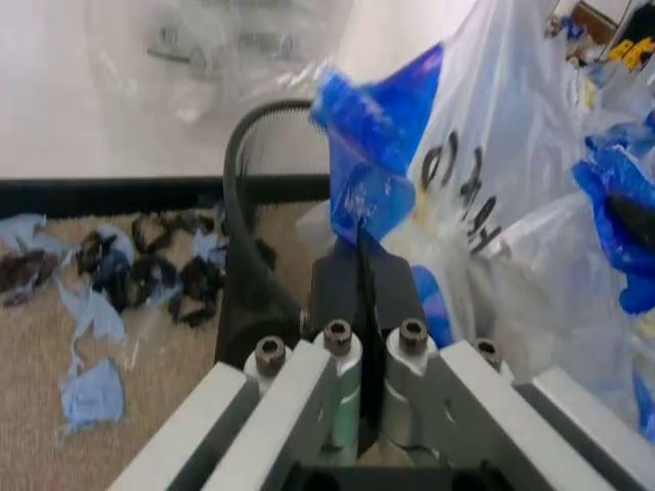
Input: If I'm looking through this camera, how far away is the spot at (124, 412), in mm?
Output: approx. 362 mm
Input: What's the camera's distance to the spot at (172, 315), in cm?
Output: approx. 44.6 cm
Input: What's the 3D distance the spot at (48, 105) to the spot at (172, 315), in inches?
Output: approx. 8.8 in
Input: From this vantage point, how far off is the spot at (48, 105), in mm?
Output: approx. 356 mm
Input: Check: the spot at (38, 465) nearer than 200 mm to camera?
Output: no
